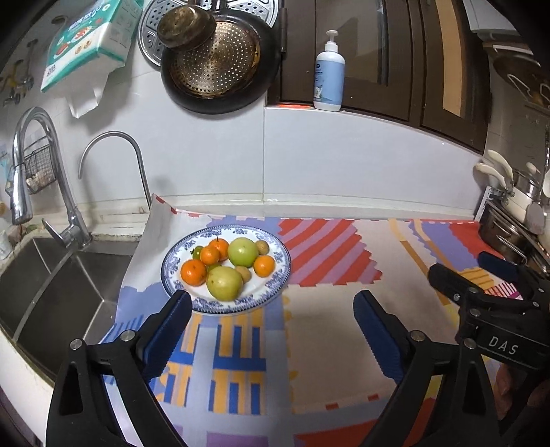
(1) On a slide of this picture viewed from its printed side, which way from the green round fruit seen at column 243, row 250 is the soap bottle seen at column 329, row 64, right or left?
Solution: right
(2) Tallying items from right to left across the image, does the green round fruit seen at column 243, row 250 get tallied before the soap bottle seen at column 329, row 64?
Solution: no
